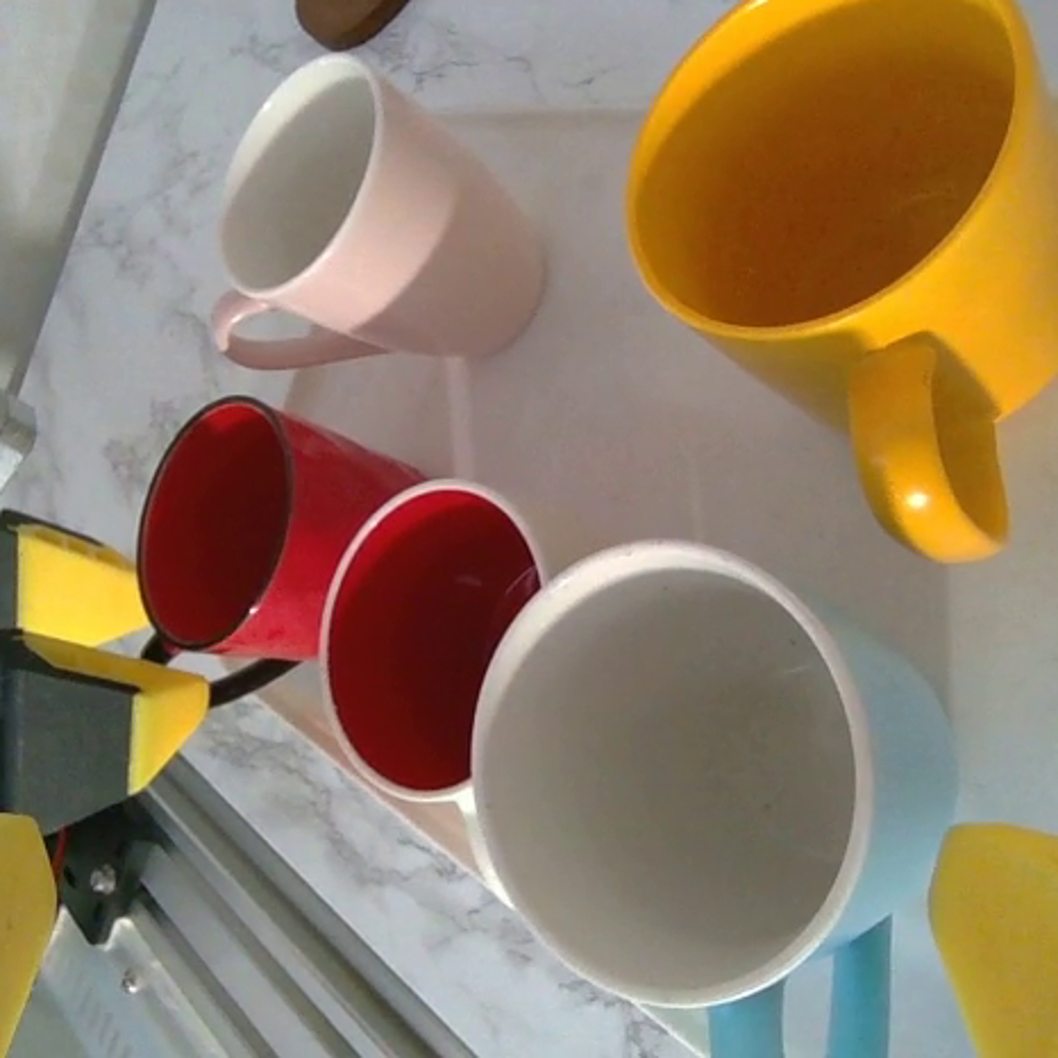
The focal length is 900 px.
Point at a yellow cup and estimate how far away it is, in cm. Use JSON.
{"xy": [857, 207], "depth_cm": 25.0}
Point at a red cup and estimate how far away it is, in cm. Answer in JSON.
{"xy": [262, 496], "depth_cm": 32.6}
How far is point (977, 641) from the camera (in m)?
0.225
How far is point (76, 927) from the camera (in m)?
0.467
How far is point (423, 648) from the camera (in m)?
0.281
